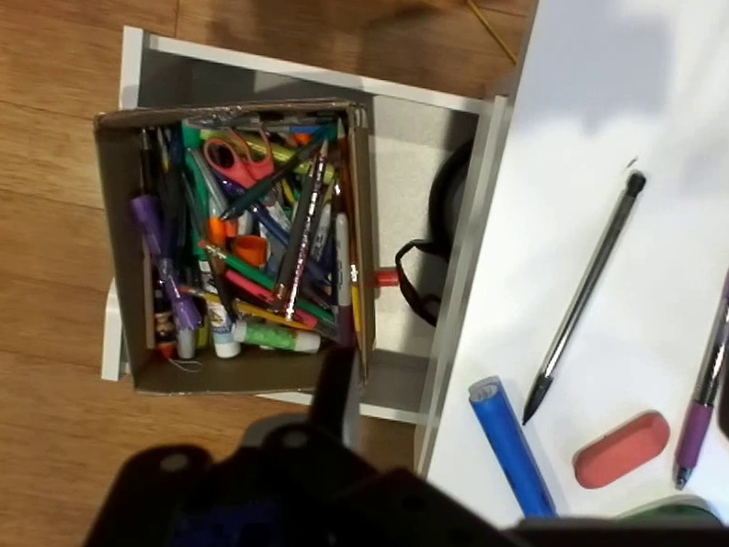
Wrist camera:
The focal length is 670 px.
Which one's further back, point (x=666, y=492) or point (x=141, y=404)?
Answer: point (x=141, y=404)
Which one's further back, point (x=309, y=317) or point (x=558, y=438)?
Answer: point (x=309, y=317)
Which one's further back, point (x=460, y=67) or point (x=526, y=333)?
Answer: point (x=460, y=67)
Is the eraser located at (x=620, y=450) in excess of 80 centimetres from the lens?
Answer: no
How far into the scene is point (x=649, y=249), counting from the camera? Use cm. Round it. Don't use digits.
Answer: thirty-four centimetres
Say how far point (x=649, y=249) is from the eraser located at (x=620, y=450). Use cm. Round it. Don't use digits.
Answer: eleven centimetres
